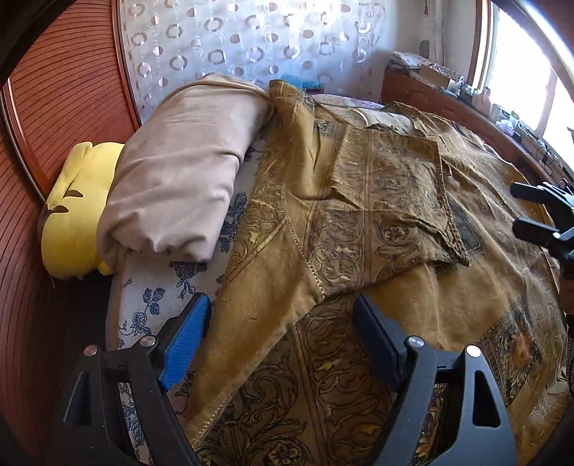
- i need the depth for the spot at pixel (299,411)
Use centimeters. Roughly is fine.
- The spot at pixel (299,411) sits about 8 cm away.
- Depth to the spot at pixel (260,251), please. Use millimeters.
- The depth is 113 mm.
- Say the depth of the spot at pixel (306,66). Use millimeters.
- It's roughly 1426 mm from the lens.
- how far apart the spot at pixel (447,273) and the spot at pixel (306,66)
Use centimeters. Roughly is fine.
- Straight line: 199 cm.
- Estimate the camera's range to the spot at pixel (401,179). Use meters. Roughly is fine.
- About 0.16 m.
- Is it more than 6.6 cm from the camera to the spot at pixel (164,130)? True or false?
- True
